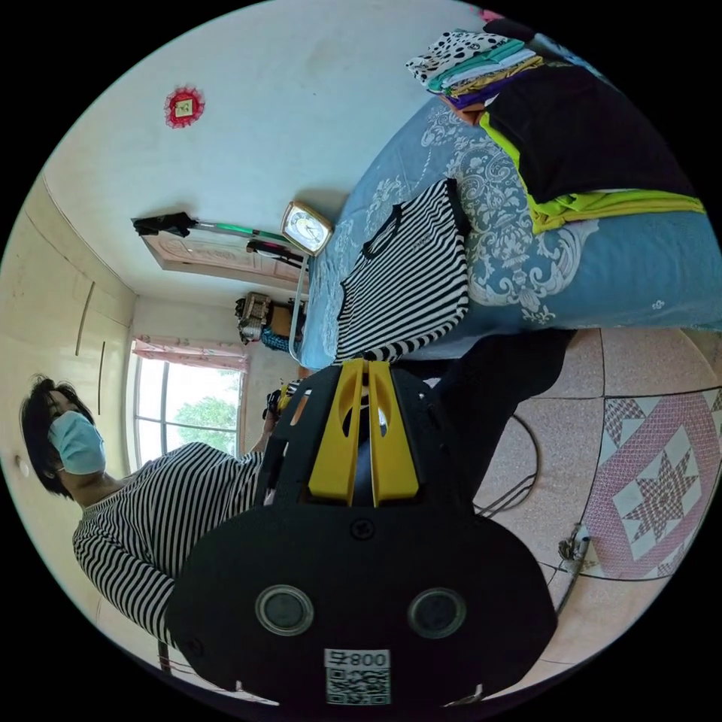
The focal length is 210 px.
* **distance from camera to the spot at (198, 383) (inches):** 144.5
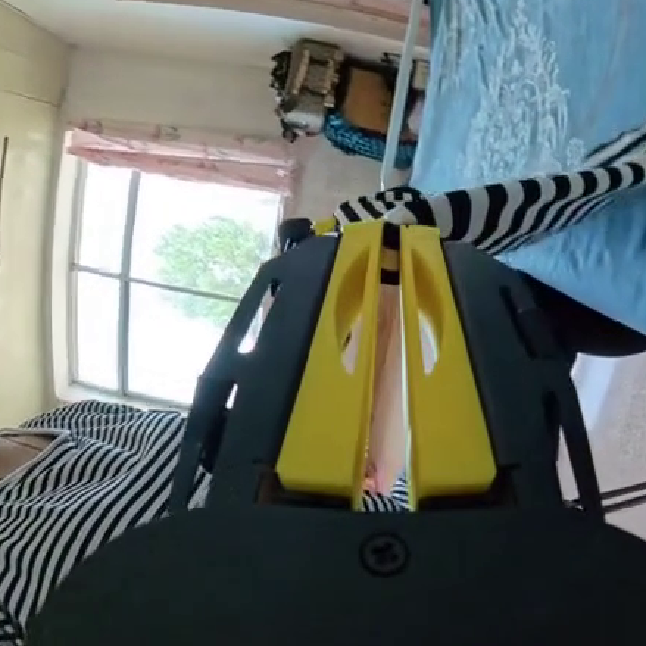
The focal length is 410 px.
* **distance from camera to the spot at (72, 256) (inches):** 185.5
